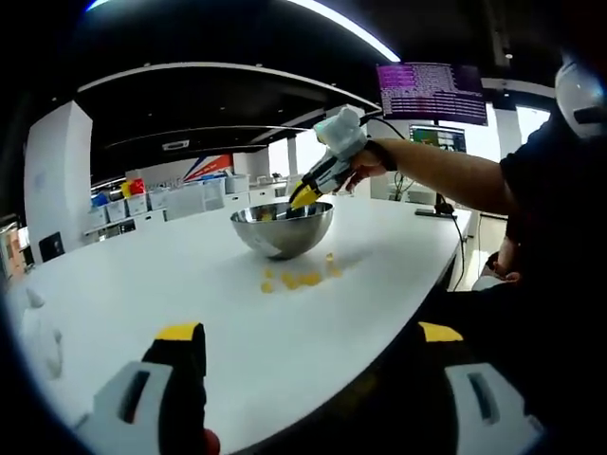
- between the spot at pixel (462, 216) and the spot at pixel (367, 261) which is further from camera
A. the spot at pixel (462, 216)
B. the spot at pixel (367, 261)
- A. the spot at pixel (462, 216)
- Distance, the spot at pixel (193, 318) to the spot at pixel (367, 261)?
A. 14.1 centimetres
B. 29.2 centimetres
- B. 29.2 centimetres
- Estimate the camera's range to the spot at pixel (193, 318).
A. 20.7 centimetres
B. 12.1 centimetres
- A. 20.7 centimetres
